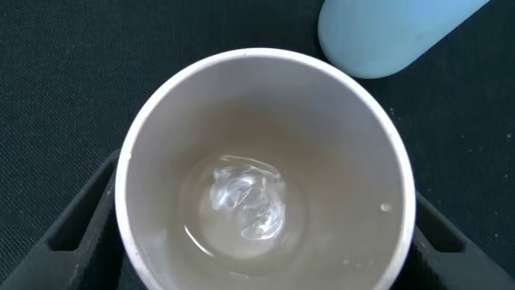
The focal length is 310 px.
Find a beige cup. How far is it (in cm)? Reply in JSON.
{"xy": [345, 143], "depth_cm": 9.7}
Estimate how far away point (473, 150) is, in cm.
18.8
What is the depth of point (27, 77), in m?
0.192
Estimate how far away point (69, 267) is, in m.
0.076
